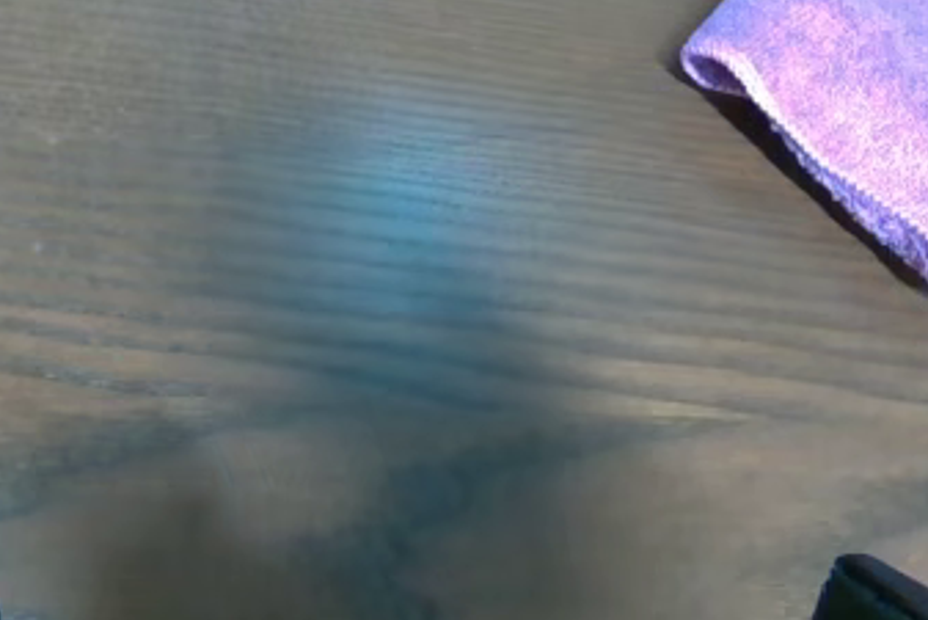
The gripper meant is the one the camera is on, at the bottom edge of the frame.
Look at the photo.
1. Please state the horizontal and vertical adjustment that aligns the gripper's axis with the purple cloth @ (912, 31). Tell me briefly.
Move 0.153 m right and 0.023 m up.
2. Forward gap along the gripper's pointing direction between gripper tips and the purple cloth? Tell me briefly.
Roughly 0.196 m.
